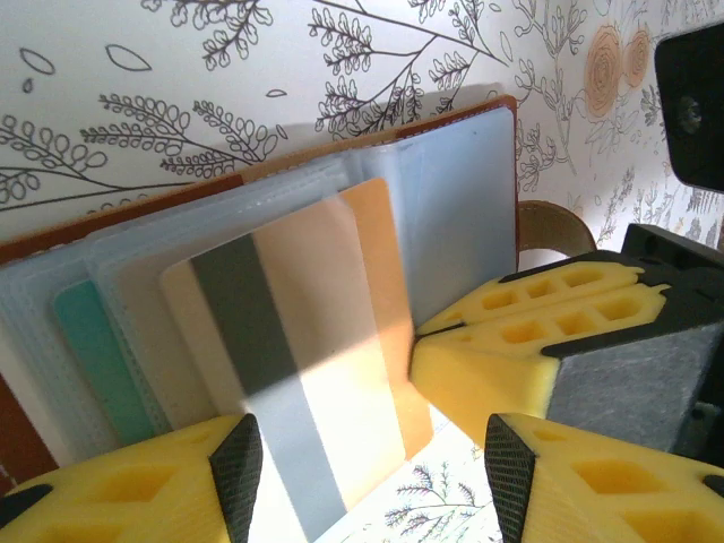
1. camera to the teal card located at column 102, row 363 distance pls
1: 5 cm
2: 8 cm
2
2. What depth would a depth sensor at the camera report for pixel column 343, row 199?
1: 10 cm
2: 20 cm
3: 42 cm
4: 87 cm
1
3. For this image, determine the depth of pixel column 428, row 431.
1: 14 cm
2: 9 cm
1
4. Estimate the distance that separates the teal card located at column 102, row 363 and pixel column 352, row 270.
1: 3 cm
2: 5 cm
2
5. Pixel column 459, row 378 and pixel column 50, row 395: which one is nearer to the camera?
1: pixel column 459, row 378
2: pixel column 50, row 395
2
